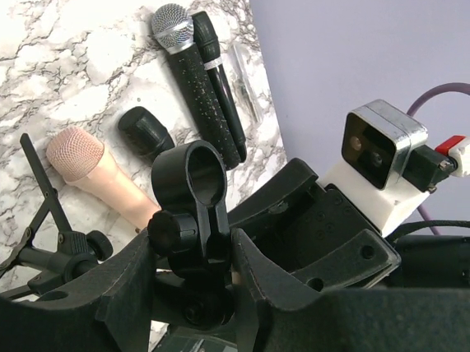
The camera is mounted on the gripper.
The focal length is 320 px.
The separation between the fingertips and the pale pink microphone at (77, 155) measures 17.0 centimeters.
